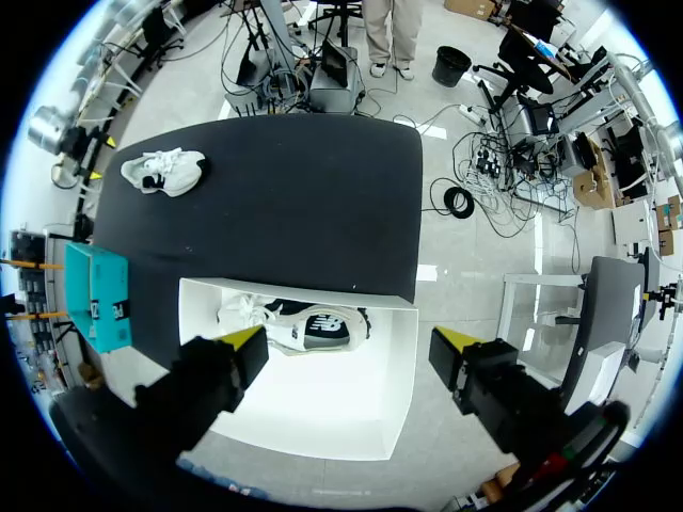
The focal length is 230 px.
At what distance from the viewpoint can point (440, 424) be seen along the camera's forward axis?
1093mm

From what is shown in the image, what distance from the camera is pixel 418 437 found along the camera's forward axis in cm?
108.5

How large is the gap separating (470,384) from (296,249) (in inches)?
15.93

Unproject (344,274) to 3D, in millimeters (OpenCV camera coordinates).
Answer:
(-4, 45, 431)

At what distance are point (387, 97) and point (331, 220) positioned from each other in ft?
4.39

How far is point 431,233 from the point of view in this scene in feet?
4.00

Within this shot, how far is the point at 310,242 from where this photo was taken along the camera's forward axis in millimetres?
437

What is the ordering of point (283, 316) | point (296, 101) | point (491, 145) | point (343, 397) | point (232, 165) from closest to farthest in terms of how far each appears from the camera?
1. point (283, 316)
2. point (343, 397)
3. point (232, 165)
4. point (296, 101)
5. point (491, 145)

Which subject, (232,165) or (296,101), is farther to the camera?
(296,101)

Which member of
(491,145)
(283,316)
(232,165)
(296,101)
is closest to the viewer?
(283,316)

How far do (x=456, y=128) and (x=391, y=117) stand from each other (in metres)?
0.47

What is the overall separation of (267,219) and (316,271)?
14.9 centimetres

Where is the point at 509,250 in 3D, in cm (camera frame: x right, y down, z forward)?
(107.9, -0.8, 120.1)

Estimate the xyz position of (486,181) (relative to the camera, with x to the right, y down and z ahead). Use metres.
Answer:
(0.915, -0.455, 1.215)

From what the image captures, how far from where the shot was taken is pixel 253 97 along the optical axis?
1.00m

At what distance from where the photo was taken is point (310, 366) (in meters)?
0.42

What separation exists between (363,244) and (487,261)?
1.14m

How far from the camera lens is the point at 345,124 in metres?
0.45

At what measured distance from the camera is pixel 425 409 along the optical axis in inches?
43.66

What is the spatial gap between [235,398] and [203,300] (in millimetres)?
365

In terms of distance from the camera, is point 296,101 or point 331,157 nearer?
point 331,157

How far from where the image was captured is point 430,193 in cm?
122.7

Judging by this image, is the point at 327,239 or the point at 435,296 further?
the point at 435,296
